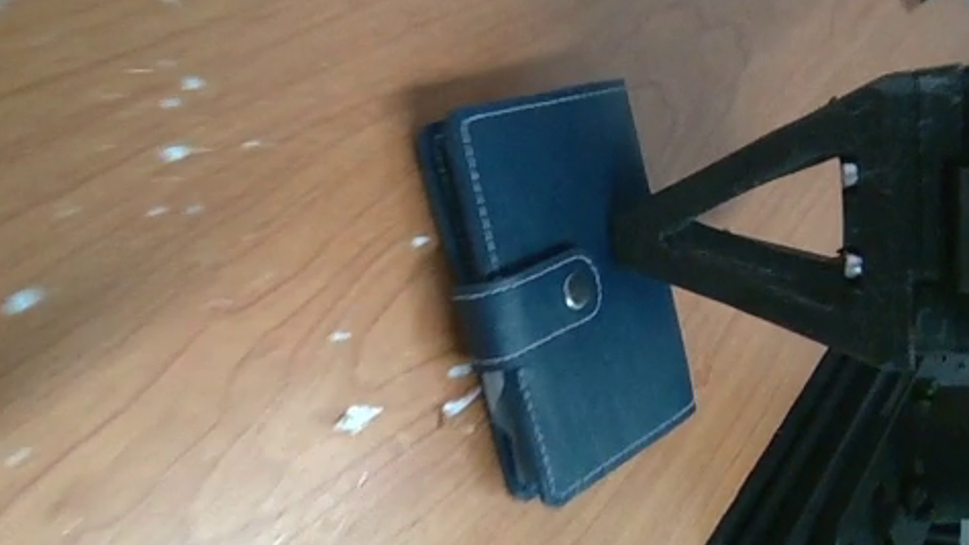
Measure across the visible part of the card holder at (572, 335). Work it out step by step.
Real size ~ 10.2 cm
Edges: (517, 100), (604, 474)
Size in the image = sqrt((604 - 517)**2 + (474 - 100)**2) = 384 px
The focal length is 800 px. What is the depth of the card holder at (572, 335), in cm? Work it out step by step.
Distance = focal length * real size / size in the image = 800 * 10.2 / 384 = 21.2 cm
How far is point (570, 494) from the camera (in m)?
0.21
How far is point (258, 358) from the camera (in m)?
0.17
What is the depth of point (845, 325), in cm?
18.7
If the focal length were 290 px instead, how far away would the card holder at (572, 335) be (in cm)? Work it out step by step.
Distance = focal length * real size / size in the image = 290 * 10.2 / 384 = 7.7 cm
